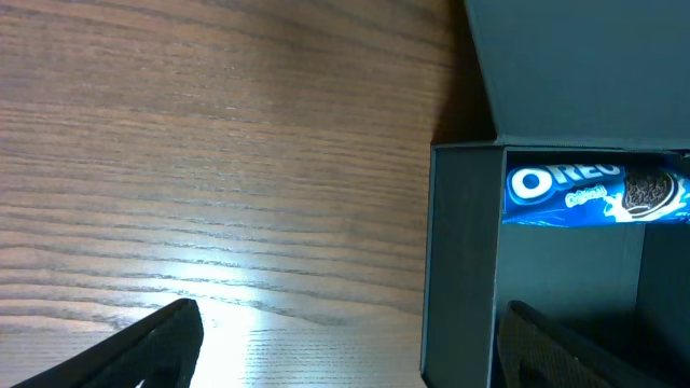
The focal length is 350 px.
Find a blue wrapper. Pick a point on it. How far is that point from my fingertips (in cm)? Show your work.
Where the fingertips would meet: at (343, 318), depth ≈ 9.5 cm
Blue wrapper: at (564, 195), depth ≈ 22.8 cm
Forward = object depth − fingertip depth = 22.8 − 9.5 = 13.3 cm
Right of the fingertips ≈ 14.3 cm
Down from the fingertips ≈ -3.3 cm
Distance = √(forward² + right² + down²) = √(13.3² + 14.3² + (-3.3)²) = 19.8 cm
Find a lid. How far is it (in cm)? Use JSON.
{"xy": [585, 58], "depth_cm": 20.4}
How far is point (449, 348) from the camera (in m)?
0.233
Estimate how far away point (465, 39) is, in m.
0.248
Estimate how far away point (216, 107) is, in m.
0.223
